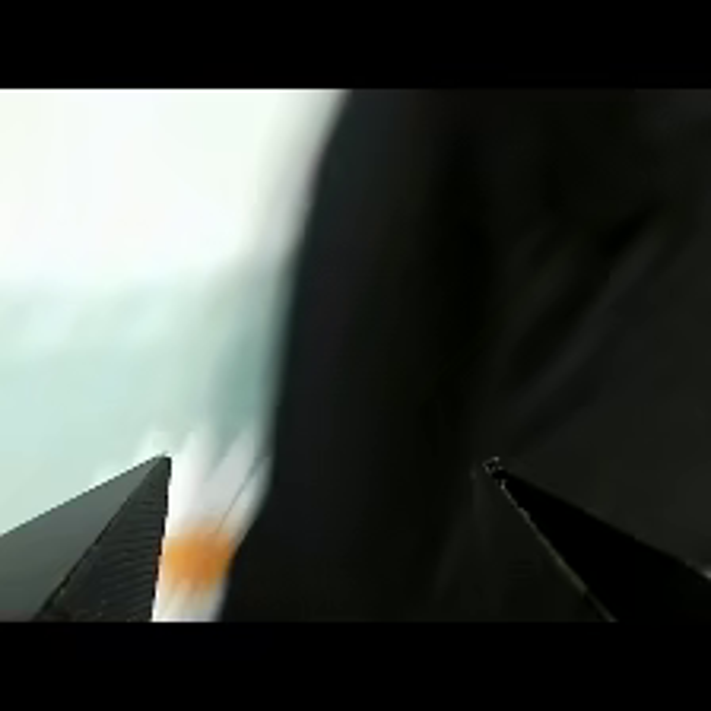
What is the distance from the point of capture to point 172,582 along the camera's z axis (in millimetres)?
300

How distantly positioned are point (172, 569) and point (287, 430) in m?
0.071

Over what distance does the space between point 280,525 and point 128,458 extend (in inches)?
2.61

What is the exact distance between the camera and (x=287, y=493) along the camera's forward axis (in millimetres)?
300

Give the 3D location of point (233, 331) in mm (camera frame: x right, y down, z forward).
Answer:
(-36, -13, 280)

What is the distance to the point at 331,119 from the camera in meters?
0.265

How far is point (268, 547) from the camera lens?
30.6cm

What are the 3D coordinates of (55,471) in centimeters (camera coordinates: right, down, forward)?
(-9.9, 3.7, 27.2)

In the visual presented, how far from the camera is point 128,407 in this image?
0.275 m

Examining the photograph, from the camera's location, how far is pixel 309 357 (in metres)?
0.288

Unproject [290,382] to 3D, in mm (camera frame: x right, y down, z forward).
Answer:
(-16, 6, 289)

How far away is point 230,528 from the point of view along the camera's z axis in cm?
30.2

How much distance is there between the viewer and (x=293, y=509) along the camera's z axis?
0.993ft

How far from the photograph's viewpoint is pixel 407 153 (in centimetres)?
27.3

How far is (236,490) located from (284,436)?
0.029m

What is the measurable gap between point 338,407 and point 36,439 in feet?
0.360

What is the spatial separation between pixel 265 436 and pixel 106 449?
59 mm
